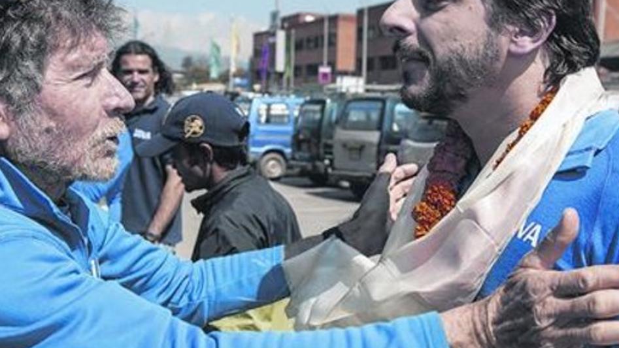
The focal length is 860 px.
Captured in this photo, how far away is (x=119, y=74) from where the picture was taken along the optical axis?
587 centimetres

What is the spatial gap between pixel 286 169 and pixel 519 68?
1762 centimetres

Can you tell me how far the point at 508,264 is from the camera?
1.86 m

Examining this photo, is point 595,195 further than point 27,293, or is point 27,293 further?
point 595,195

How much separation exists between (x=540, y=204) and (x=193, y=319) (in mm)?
1022

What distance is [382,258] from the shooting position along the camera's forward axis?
1997 mm

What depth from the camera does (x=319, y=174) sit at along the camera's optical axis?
17996 millimetres

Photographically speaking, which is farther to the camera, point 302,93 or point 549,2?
point 302,93

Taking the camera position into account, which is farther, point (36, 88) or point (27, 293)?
point (36, 88)

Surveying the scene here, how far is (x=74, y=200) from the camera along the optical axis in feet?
6.94

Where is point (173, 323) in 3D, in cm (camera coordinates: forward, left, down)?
(155, 24, 27)

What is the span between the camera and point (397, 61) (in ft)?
7.38

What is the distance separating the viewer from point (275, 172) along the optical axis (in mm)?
19362

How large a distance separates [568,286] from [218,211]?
233 centimetres

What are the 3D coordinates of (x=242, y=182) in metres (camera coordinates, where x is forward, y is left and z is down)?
(3.67, 0.29, 0.04)

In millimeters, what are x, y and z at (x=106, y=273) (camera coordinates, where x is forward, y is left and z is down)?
(2254, 532, 263)

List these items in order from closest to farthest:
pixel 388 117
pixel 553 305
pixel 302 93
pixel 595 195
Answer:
1. pixel 553 305
2. pixel 595 195
3. pixel 388 117
4. pixel 302 93

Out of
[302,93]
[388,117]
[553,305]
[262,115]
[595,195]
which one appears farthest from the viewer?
[302,93]

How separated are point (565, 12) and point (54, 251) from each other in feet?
4.21

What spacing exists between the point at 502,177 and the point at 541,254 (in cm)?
43

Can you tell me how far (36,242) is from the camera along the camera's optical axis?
158 centimetres

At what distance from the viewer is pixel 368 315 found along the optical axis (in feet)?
6.13

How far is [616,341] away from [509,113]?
0.91 metres
